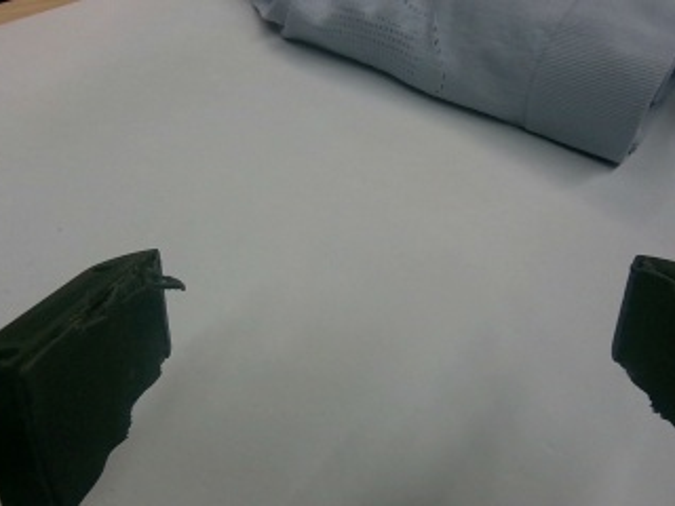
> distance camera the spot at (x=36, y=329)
65 mm
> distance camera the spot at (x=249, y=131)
254 mm
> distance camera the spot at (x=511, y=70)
244 mm
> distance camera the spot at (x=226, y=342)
169 mm
